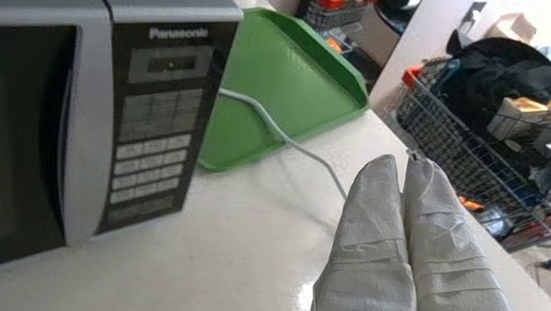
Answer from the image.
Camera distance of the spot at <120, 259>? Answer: About 55 centimeters from the camera.
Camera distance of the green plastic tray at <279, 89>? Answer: About 90 centimeters from the camera.
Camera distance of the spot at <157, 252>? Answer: About 57 centimeters from the camera.
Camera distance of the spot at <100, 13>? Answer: About 35 centimeters from the camera.
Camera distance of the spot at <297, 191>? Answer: About 71 centimeters from the camera.
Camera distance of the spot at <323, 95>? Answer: About 93 centimeters from the camera.
